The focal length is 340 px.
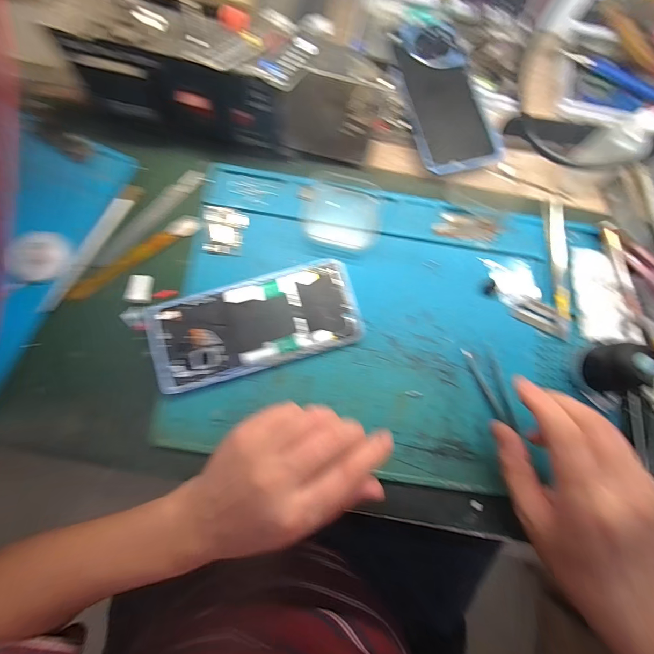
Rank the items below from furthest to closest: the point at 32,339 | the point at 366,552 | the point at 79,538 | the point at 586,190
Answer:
1. the point at 366,552
2. the point at 586,190
3. the point at 32,339
4. the point at 79,538

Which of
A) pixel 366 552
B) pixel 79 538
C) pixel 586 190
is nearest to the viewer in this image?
pixel 79 538

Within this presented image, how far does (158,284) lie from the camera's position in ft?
0.94

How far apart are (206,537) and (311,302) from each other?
182mm

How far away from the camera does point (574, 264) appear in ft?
1.00

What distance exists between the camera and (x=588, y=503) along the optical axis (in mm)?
194

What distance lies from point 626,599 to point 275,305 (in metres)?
0.30

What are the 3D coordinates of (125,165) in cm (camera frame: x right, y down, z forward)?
(-18.4, -14.8, 30.8)

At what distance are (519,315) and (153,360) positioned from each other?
31.1cm

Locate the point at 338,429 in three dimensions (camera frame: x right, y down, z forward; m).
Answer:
(0.007, 0.064, 0.211)

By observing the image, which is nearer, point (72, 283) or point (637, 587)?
point (637, 587)

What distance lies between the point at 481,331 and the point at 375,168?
179mm

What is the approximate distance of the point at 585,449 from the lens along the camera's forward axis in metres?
0.20

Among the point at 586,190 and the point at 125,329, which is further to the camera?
the point at 586,190

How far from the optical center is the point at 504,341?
0.29 metres

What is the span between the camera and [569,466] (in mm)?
201

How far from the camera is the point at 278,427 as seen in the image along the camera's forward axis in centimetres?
21.9

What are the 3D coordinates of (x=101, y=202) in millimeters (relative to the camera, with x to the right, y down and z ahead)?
(-197, -109, 294)

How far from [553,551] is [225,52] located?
39.2 cm

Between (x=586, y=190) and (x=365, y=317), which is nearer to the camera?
(x=365, y=317)

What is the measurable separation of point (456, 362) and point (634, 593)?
0.17 m

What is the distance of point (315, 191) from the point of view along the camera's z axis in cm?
30.4

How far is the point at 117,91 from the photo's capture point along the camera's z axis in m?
0.27
